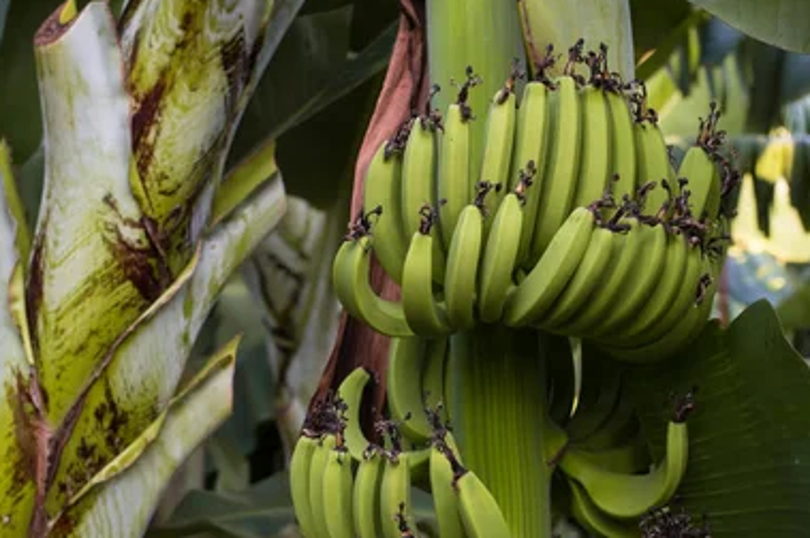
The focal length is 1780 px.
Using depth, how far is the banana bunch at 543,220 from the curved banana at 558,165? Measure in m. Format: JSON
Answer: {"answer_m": 0.05}
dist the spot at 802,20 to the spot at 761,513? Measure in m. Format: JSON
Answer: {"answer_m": 0.49}
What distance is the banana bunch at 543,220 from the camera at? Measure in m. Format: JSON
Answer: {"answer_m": 1.66}
